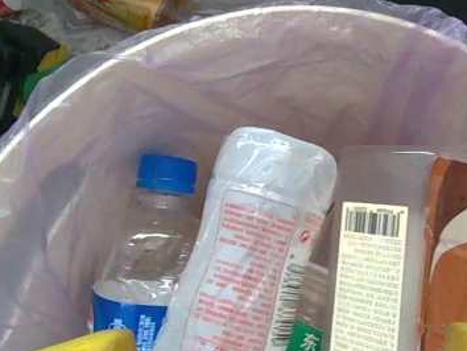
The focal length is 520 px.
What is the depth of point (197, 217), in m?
0.27
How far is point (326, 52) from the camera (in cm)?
22.6
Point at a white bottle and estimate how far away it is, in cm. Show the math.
Location: (220, 346)
Edges: (177, 292), (291, 330)
Size in the image = √((291 - 177)² + (330 - 292)²) = 120 px
Actual size ≈ 5.2 cm
Distance = focal length · actual size / size in the image = 520 · 5.2 / 120 = 22.5 cm
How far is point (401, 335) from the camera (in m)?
0.21
